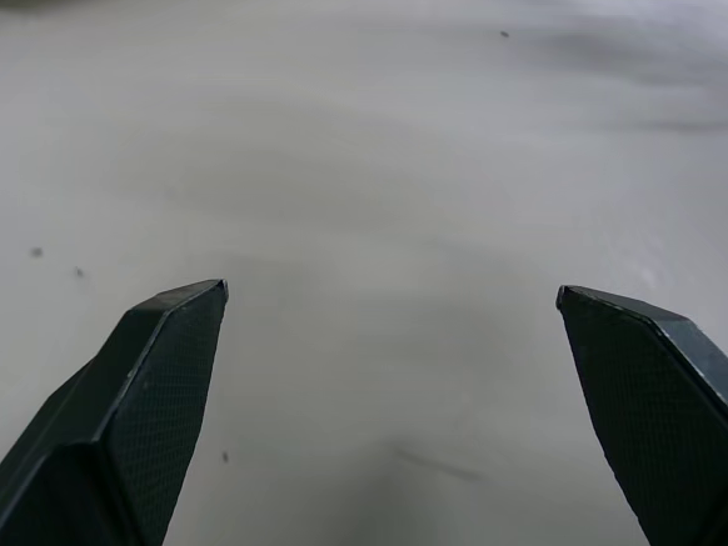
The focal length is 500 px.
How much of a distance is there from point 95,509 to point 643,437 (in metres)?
0.076

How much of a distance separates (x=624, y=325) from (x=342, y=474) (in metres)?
0.063

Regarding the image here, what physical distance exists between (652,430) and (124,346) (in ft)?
0.250

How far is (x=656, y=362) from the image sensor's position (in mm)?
72

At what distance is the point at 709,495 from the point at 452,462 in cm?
5.5

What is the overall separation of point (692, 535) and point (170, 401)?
0.072 m

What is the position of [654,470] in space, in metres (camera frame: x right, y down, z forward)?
(0.042, 0.028, 0.071)

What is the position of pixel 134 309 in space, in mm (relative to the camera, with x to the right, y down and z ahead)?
(-36, 6, 77)

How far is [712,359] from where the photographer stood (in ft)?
0.222

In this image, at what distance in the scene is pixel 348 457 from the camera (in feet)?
0.353

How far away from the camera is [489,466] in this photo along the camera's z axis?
0.353 feet

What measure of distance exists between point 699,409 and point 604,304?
0.082 feet

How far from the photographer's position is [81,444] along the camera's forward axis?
0.055 m

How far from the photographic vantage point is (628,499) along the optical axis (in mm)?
74

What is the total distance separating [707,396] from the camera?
63 mm

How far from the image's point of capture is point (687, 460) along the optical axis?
0.213 ft

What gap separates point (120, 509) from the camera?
0.199 ft

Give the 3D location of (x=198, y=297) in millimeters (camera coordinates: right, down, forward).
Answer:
(-29, 4, 86)
